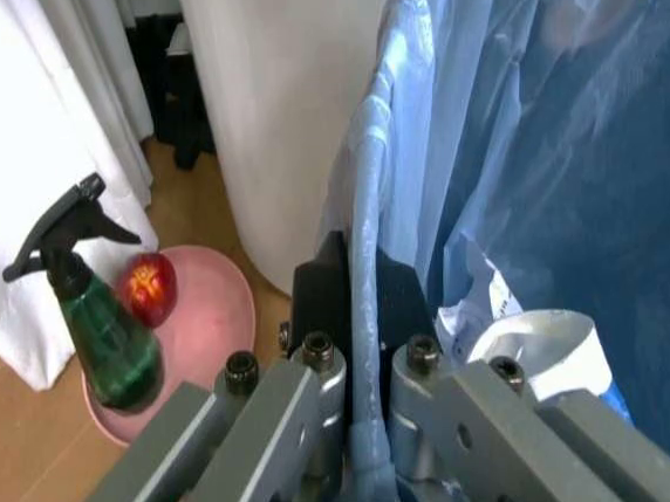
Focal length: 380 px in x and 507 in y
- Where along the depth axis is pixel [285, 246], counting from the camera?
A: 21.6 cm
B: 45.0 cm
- B
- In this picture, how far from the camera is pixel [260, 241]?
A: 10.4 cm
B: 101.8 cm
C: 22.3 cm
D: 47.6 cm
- D
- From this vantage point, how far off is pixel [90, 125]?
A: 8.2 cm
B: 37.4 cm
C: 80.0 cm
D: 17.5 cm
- B
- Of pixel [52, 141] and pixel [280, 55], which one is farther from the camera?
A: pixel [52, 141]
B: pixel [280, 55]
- A
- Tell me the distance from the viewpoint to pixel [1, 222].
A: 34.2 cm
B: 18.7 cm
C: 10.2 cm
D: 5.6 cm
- A
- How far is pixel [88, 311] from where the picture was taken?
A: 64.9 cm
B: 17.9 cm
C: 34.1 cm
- C
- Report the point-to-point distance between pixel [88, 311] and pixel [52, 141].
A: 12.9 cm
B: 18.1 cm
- A
